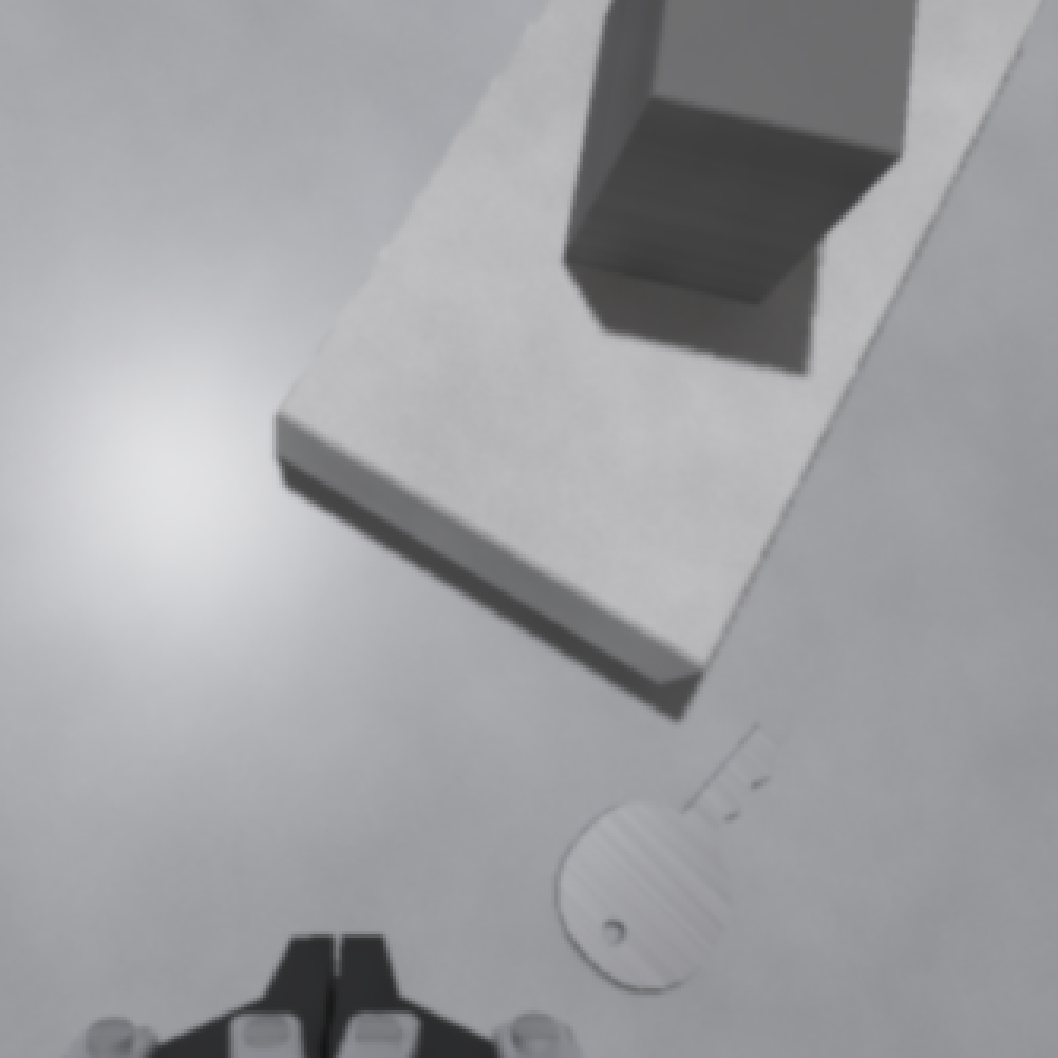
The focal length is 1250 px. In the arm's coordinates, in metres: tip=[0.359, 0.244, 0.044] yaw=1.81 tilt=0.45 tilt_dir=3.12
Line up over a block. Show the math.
Block: at (752, 55)
Going straight down, the gripper lands at: (318, 938)
Error right in the picture ≈ 0.051 m
Error up in the picture ≈ 0.113 m
Picture right, in the arm's axes = (cos(yaw), sin(yaw)) = (cos(1.81), sin(1.81)) = (-0.237, 0.972)
Picture up, in the arm's axes = (-sin(yaw), cos(yaw)) = (-0.972, -0.237)
Move = error right × picture right + error up × picture up = 0.051 × (-0.237, 0.972) + 0.113 × (-0.972, -0.237) = (-0.122, 0.023) m
Target = tip + move = (0.359, 0.244) + (-0.122, 0.023) = (0.237, 0.267) m
Length of the move = √((-0.122)² + 0.023²) = 0.124 m
Lined up already (within 0.02 m)? 0.124 ≥ 0.02, so no
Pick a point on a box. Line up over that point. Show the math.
Box: at (616, 381)
Going straight down, the gripper lands at: (318, 938)
Error right in the picture ≈ 0.047 m
Error up in the picture ≈ 0.085 m
Picture right, in the arm's axes = (cos(yaw), sin(yaw)) = (cos(1.81), sin(1.81)) = (-0.237, 0.972)
Picture up, in the arm's axes = (-sin(yaw), cos(yaw)) = (-0.972, -0.237)
Move = error right × picture right + error up × picture up = 0.047 × (-0.237, 0.972) + 0.085 × (-0.972, -0.237) = (-0.094, 0.026) m
Target = tip + move = (0.359, 0.244) + (-0.094, 0.026) = (0.265, 0.270) m
Length of the move = √((-0.094)² + 0.026²) = 0.098 m
Lined up already (within 0.02 m)? 0.098 ≥ 0.02, so no
